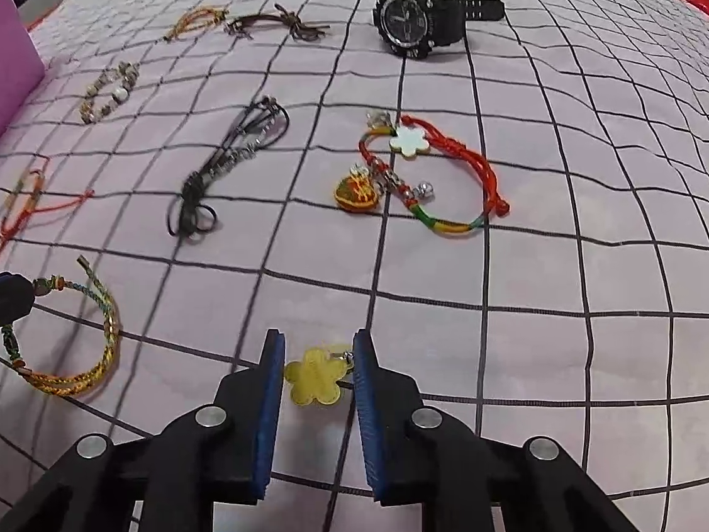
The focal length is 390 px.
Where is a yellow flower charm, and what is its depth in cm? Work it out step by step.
Pixel: (312, 378)
Opposite edges: (316, 347), (317, 401)
Apparent span = sqrt((317 - 316)^2 + (401 - 347)^2) = 54 px
Actual span: about 2.0 cm
Distance from the camera = focal length * actual span / apparent span = 390 * 2.0 / 54 = 14.4 cm
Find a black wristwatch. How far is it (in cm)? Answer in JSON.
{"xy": [414, 20], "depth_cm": 22.7}
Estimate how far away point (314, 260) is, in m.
0.166
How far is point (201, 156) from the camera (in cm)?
21.3
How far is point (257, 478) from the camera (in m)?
0.066
